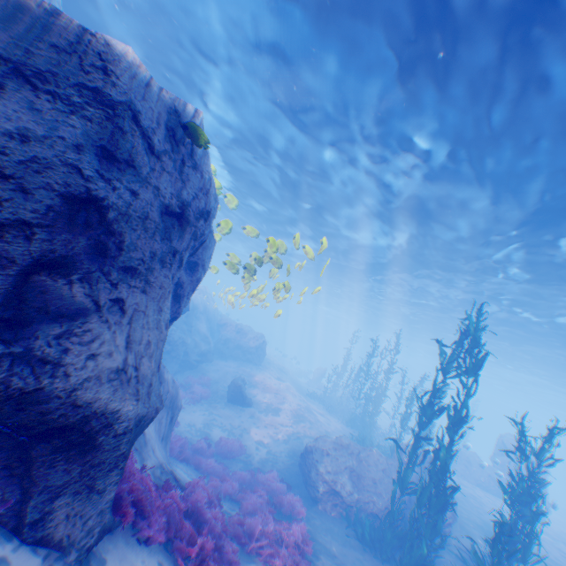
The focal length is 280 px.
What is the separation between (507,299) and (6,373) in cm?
2486

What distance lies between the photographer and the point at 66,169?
3.42 m

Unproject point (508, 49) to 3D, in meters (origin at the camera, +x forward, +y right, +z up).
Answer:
(7.20, 5.75, 5.92)

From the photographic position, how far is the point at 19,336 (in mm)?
3436

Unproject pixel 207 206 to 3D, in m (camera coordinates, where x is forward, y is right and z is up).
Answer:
(6.00, -1.60, 1.62)

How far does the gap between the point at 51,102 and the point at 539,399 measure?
67.1 meters

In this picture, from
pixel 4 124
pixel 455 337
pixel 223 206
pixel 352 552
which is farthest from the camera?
pixel 455 337

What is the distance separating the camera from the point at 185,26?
1059 centimetres

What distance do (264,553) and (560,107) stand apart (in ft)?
46.2

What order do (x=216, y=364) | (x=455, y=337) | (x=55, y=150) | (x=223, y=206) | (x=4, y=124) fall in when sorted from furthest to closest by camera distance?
(x=455, y=337) > (x=223, y=206) > (x=216, y=364) > (x=55, y=150) > (x=4, y=124)

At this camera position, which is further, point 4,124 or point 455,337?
point 455,337

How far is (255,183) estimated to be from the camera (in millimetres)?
19734

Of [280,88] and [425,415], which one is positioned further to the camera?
[280,88]

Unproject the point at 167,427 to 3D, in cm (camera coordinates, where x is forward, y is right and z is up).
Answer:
(892, -364, -456)

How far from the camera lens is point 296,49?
9.55 m

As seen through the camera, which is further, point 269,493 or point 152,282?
point 269,493

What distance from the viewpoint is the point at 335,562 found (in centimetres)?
836

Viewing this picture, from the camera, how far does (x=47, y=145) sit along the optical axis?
3.21 m

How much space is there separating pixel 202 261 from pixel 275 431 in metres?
12.2

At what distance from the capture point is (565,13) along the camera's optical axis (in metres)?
6.21

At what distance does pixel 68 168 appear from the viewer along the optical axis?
343 centimetres

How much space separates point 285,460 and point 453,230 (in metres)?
14.7

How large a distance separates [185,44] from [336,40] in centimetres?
648
